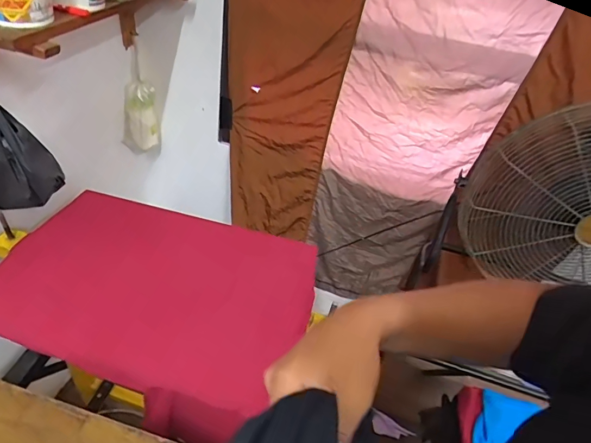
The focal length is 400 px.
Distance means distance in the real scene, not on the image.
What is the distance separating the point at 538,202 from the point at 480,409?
496 mm

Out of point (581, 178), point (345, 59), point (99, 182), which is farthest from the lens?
point (99, 182)

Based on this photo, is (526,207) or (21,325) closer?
(21,325)

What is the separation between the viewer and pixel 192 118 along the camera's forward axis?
134.9 centimetres

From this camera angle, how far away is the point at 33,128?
1.227 m

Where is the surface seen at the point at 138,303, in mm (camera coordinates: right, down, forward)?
(-286, 150, 711)

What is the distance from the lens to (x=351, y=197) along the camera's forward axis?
1.388m

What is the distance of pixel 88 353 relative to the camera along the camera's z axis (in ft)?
2.155

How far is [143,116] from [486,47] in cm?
103.1

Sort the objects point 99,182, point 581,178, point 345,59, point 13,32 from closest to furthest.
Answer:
point 13,32 < point 581,178 < point 345,59 < point 99,182

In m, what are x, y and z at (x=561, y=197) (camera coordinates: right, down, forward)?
(0.546, -0.049, 0.880)

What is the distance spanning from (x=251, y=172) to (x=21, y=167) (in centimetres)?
74.8

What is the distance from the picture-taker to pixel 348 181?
1.349 m

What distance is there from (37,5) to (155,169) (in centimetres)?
83.9

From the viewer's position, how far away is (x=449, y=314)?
388mm

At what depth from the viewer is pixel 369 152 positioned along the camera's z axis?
4.213 ft

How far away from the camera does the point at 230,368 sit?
725mm

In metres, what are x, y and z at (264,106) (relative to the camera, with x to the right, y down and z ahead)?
(-0.100, -0.360, 1.253)

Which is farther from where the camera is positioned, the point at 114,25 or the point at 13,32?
the point at 114,25

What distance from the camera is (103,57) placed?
1.187 metres

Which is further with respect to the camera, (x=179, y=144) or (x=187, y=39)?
(x=179, y=144)

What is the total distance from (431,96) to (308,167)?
16.86 inches

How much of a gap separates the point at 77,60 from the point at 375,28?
868mm
